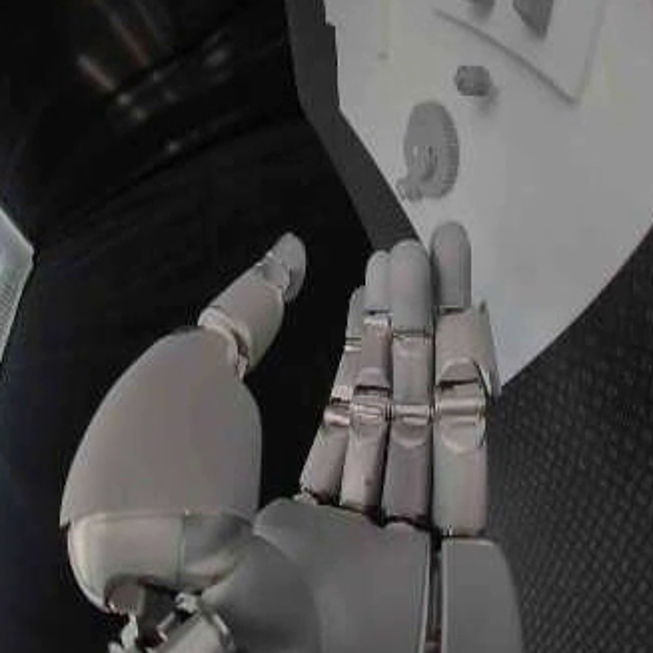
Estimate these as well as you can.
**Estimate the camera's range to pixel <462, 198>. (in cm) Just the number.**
18.9

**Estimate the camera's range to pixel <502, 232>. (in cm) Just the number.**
15.9

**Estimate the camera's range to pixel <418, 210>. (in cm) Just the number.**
25.4

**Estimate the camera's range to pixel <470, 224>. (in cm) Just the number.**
18.9

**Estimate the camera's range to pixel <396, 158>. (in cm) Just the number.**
26.3

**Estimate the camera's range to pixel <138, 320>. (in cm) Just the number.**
79.3

